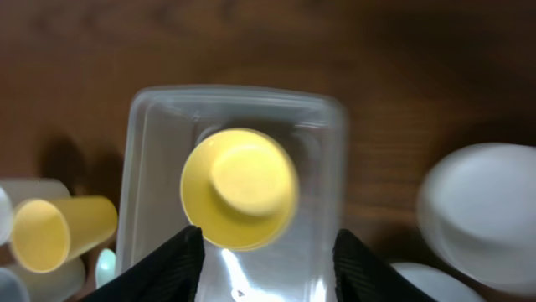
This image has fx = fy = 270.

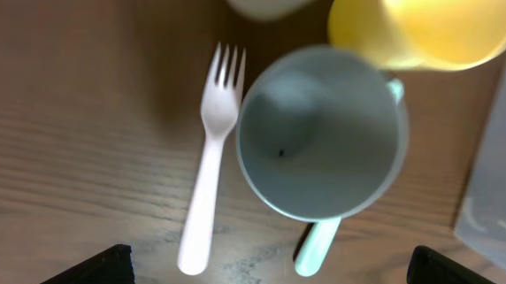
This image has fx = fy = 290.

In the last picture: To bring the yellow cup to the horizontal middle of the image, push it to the left.
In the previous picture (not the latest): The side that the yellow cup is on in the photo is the left.
